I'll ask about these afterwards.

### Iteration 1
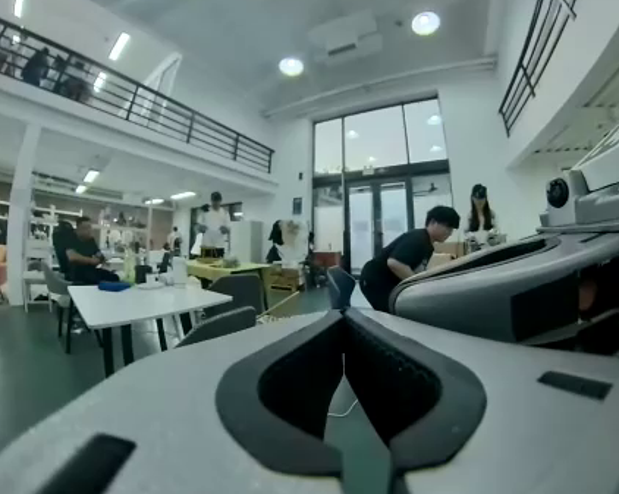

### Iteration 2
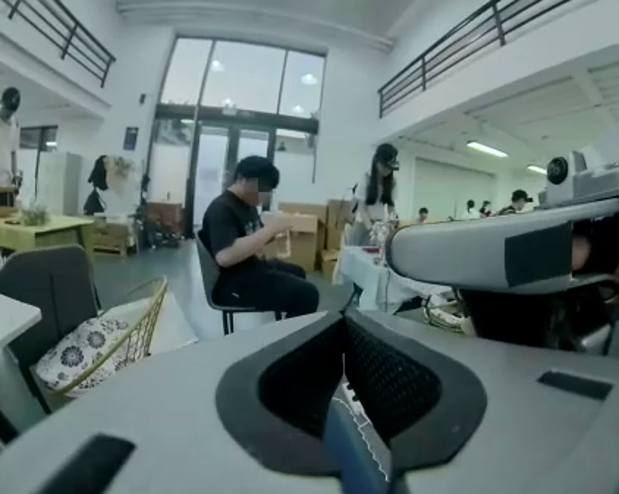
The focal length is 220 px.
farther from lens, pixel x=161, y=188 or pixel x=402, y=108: pixel x=161, y=188
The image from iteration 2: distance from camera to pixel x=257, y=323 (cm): 178
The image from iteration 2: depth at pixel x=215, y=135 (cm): 387
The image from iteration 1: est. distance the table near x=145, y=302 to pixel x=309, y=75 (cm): 559
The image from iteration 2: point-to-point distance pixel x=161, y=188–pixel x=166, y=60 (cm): 262
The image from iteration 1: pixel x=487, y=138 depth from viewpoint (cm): 317
